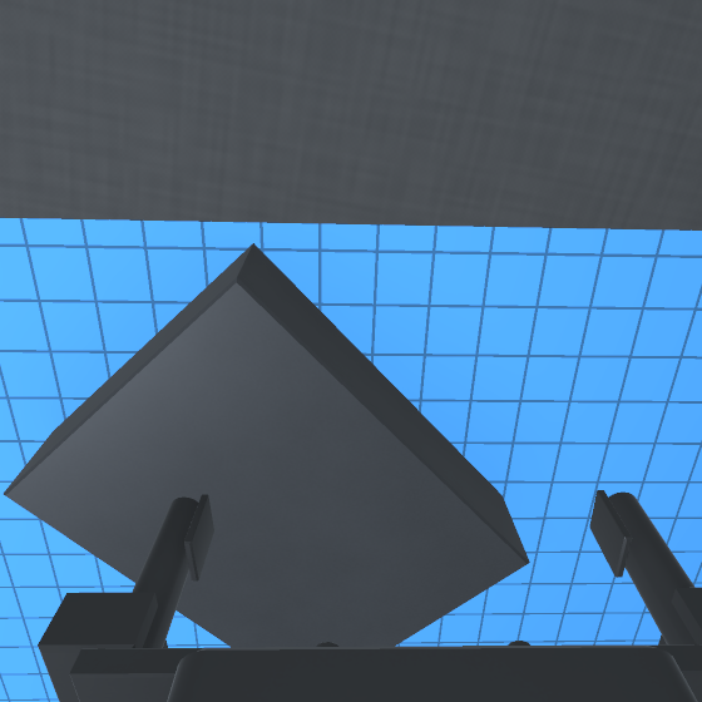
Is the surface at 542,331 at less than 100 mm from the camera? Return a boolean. false
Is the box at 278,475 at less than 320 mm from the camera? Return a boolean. true
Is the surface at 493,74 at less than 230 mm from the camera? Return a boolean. true
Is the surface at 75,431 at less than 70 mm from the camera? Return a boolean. false
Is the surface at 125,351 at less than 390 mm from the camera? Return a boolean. true
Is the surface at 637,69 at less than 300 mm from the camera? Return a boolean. true
